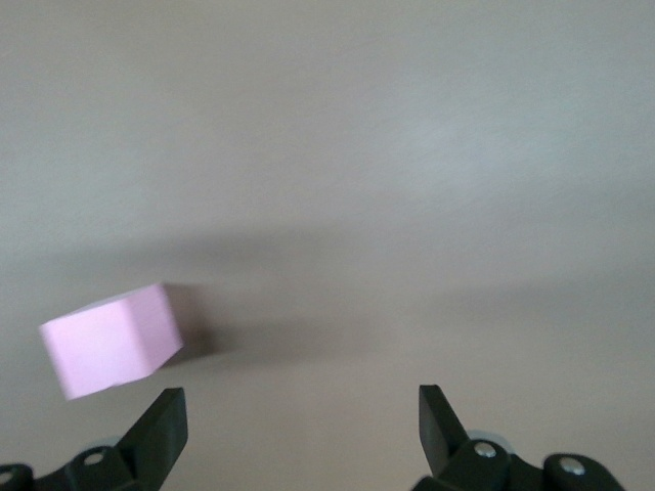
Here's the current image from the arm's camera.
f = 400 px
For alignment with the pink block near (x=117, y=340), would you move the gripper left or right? Left
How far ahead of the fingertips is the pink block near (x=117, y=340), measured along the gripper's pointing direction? About 4.6 in
